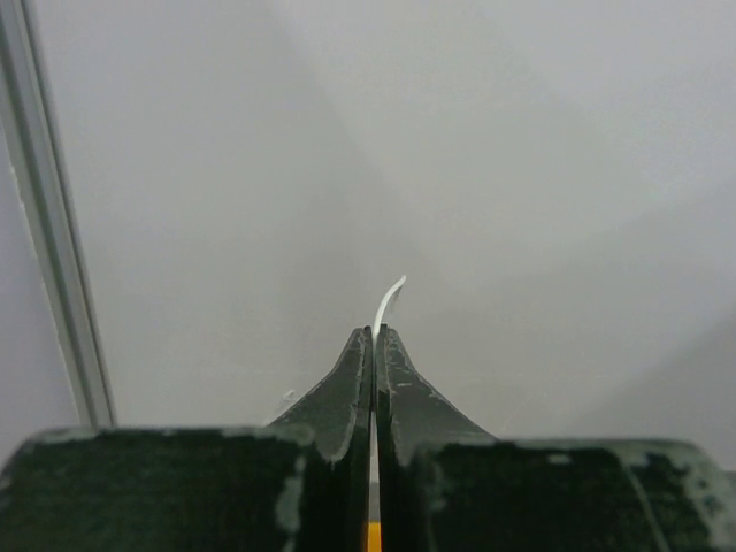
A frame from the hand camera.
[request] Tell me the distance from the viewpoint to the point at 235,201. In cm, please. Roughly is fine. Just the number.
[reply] 51
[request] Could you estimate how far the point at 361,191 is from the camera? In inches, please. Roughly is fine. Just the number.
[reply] 20
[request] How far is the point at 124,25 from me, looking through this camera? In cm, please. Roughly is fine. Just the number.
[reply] 41
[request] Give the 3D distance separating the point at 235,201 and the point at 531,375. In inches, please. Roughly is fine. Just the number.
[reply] 19
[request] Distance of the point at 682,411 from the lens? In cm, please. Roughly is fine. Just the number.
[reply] 79
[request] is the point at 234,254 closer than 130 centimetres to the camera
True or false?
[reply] True.
